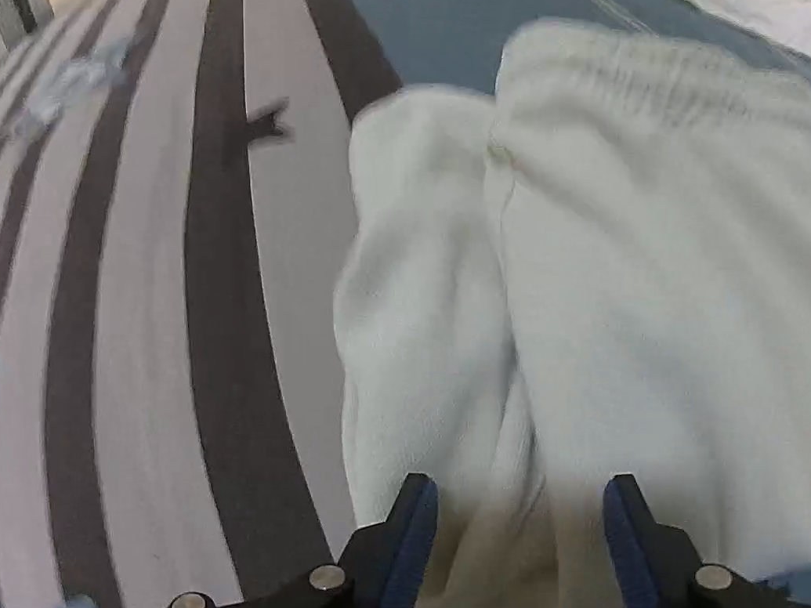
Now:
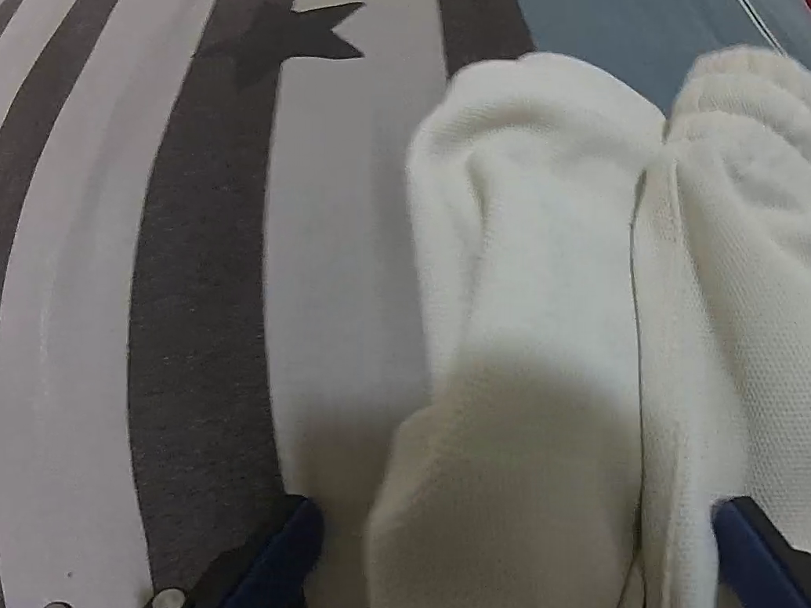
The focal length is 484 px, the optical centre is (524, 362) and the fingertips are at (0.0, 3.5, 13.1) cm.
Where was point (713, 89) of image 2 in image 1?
[514, 61]
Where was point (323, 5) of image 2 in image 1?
[265, 113]
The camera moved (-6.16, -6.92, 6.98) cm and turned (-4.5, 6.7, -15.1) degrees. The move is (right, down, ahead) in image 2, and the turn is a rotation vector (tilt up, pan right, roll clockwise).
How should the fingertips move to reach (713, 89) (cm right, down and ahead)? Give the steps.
In image 1: (514, 61)
Lens distortion: too large to triangulate
Estimated depth ≈ 15.2 cm
Right of the camera ≈ 7.2 cm
Down from the camera ≈ -10.4 cm
Offset = (right, down, depth) − fingertips = (7.2, -10.4, 15.2) − (0.0, 3.5, 13.1) = (7.2, -13.9, 2.1) cm
Is that point where the fingertips would close? no
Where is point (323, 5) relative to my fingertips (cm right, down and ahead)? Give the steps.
In image 1: (265, 113)
Lens distortion: too large to triangulate
Estimated depth ≈ 15.4 cm
Right of the camera ≈ -8.7 cm
Down from the camera ≈ -15.5 cm
Offset = (right, down, depth) − fingertips = (-8.7, -15.5, 15.4) − (0.0, 3.5, 13.1) = (-8.7, -19.0, 2.3) cm
Is that point where the fingertips would close? no
